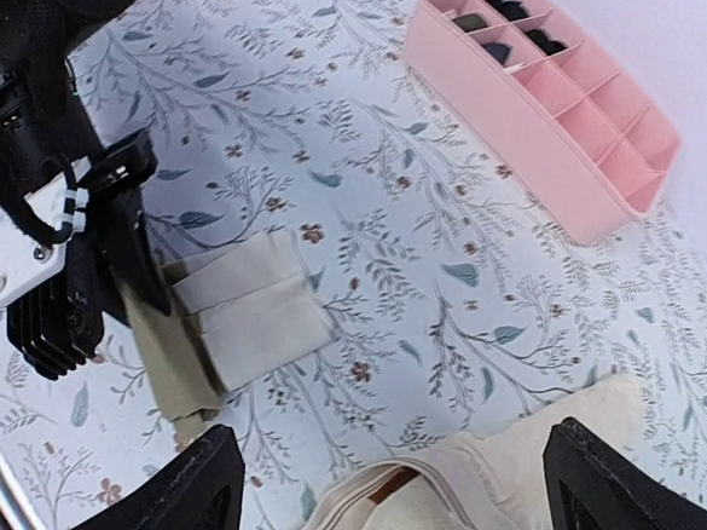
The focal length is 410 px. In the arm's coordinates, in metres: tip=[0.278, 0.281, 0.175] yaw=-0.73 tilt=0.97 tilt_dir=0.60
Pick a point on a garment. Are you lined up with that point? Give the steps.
Garment: pixel (485, 478)
Going straight down, the gripper lands at: (309, 442)
Error right in the image ≈ 0.119 m
Error up in the image ≈ -0.030 m
Image right, in the arm's axes = (cos(yaw), sin(yaw)) = (cos(-0.73), sin(-0.73)) = (0.745, -0.667)
Image up, in the arm's axes = (-sin(yaw), cos(yaw)) = (0.667, 0.745)
Move = error right · image right + error up · image up = 0.119 · (0.745, -0.667) + (-0.030) · (0.667, 0.745) = (0.069, -0.102) m
New position = tip + move = (0.278, 0.281) + (0.069, -0.102) = (0.347, 0.179) m
Distance to move = √(0.069² + (-0.102)²) = 0.123 m
Lined up (within 0.02 m)? 0.123 ≥ 0.02, so no
